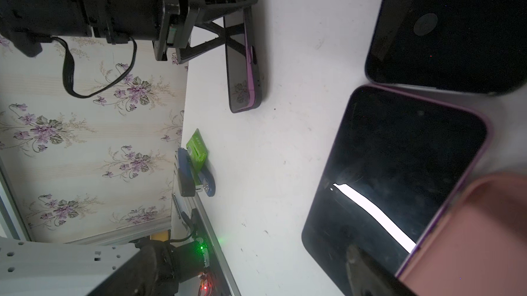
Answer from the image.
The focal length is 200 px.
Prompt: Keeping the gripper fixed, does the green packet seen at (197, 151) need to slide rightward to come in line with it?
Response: yep

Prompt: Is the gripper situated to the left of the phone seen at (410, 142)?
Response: yep

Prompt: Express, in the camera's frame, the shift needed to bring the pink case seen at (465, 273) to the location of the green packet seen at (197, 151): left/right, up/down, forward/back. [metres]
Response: 0.219 left; 0.051 up; 0.305 forward

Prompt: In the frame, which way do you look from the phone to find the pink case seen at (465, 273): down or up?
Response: down

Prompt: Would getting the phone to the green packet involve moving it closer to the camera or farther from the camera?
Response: farther

